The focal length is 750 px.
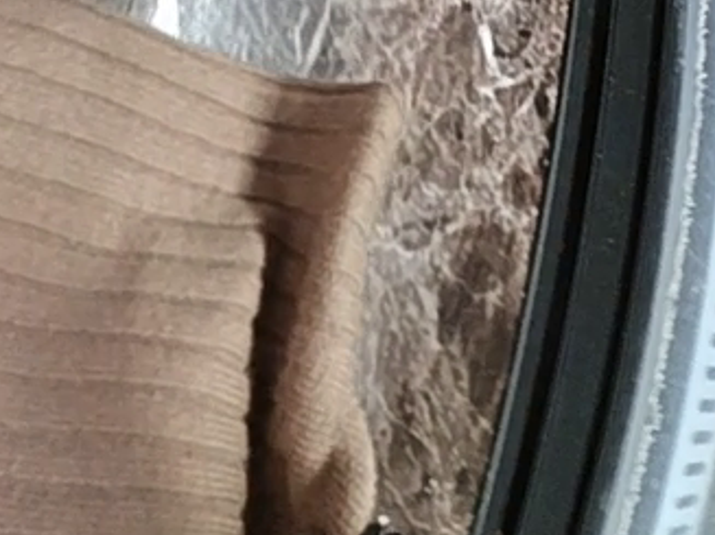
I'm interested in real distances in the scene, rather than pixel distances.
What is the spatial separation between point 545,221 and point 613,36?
0.057 meters

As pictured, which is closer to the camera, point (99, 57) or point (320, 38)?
point (99, 57)

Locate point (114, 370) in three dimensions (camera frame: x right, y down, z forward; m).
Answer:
(-0.031, 0.014, 0.095)

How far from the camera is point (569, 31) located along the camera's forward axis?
172 mm

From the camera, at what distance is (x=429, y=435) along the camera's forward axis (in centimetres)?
15.3

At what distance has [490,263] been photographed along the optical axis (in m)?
0.159

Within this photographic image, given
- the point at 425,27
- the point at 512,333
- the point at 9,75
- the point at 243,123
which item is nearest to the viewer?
the point at 9,75

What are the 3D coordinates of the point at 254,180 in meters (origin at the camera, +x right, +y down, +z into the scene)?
(-0.015, -0.013, 0.111)

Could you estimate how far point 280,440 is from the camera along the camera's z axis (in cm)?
10.1

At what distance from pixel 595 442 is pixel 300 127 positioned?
0.129 m

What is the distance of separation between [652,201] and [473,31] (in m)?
0.082

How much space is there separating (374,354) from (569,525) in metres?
0.091

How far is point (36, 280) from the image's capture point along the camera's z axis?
0.092 m

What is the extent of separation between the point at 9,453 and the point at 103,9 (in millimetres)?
62

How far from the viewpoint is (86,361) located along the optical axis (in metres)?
0.093

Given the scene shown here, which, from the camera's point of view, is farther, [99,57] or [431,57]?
[431,57]

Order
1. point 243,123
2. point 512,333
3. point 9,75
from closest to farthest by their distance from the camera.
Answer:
point 9,75
point 243,123
point 512,333

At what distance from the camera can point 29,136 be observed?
91 mm

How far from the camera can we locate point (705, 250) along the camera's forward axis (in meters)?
0.217

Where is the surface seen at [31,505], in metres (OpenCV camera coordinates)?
(-0.042, 0.032, 0.089)

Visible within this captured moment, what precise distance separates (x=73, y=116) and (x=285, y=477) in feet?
0.185

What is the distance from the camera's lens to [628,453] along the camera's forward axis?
20.0 cm

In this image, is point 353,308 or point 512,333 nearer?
point 353,308
